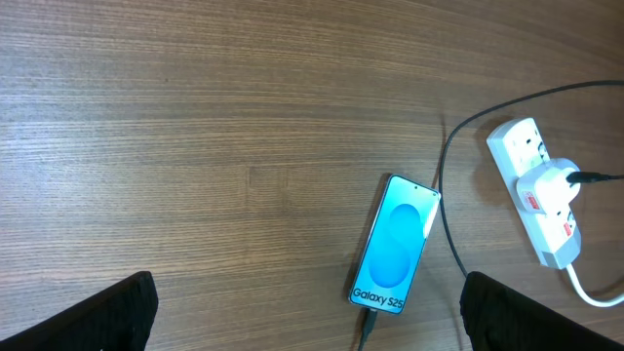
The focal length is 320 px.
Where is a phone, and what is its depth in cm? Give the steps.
Position in the image: (408, 205)
Edges: (374, 308), (415, 183)
Apparent size = √((415 − 374)² + (308 − 183)²) = 132 px
Actual size ≈ 14.4 cm
Depth = focal length × actual size ÷ apparent size = 320 × 14.4 ÷ 132 = 34.9 cm
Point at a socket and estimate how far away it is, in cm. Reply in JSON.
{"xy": [517, 144], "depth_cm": 37.4}
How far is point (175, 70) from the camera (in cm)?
28.1
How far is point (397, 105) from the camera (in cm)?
35.2
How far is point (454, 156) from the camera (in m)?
0.380
